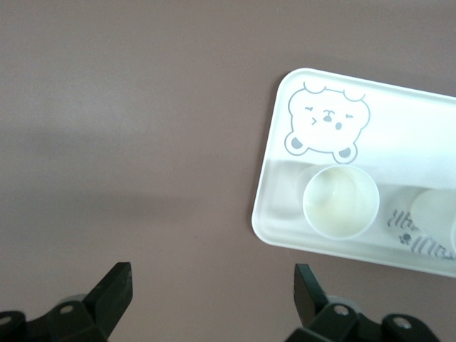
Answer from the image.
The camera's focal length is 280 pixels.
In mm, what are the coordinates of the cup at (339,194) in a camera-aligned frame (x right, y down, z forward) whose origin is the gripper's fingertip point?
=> (152, -36, 192)
